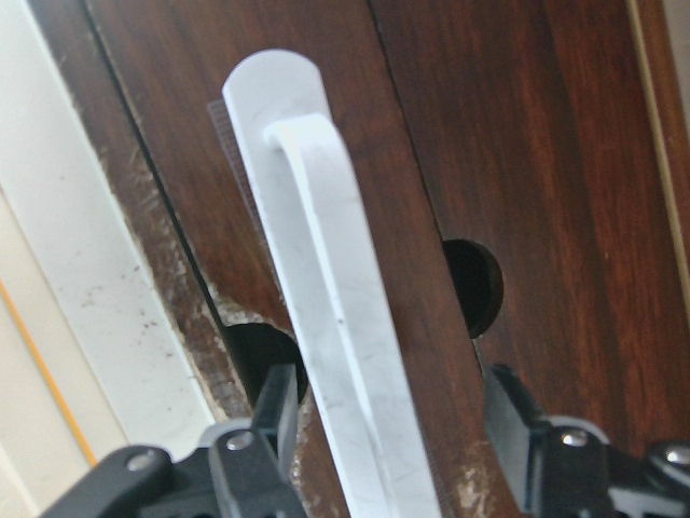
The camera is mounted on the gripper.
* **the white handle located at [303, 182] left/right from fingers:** left: 0.024 m
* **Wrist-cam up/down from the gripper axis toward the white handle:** up
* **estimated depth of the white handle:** 0.126 m
